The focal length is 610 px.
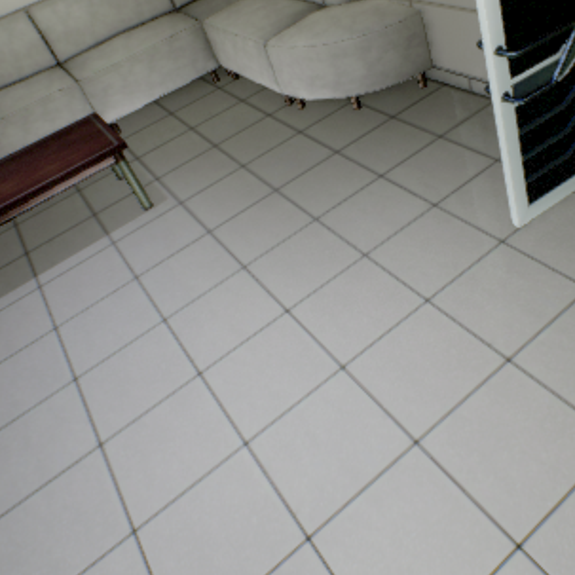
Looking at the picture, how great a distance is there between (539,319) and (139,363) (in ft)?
6.34

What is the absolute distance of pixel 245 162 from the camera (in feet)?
14.2

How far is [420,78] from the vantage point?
4198 mm

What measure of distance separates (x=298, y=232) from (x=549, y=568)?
2119 mm

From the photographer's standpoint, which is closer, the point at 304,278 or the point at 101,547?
the point at 101,547

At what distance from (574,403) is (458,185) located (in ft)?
4.91

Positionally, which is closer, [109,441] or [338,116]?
[109,441]

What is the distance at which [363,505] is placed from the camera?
7.46 ft

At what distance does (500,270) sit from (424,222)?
56 cm

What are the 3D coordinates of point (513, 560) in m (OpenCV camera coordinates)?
(0.71, 0.83, 1.97)

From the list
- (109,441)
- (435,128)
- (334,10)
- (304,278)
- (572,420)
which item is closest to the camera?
(572,420)

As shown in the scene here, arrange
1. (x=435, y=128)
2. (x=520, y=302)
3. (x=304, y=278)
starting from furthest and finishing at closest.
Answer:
(x=435, y=128) → (x=304, y=278) → (x=520, y=302)

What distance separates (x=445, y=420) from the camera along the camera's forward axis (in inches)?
93.5

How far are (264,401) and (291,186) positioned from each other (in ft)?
5.29

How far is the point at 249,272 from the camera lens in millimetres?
3427

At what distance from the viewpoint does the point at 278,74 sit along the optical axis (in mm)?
4441

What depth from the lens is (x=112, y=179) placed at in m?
4.83

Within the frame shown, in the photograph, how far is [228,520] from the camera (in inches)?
96.1

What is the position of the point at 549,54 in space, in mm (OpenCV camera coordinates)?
(1157, -1028, 2437)

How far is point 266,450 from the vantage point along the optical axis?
2585 millimetres

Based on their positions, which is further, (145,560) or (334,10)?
(334,10)

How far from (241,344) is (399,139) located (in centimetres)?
176

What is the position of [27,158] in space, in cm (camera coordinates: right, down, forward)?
(-174, -91, 426)
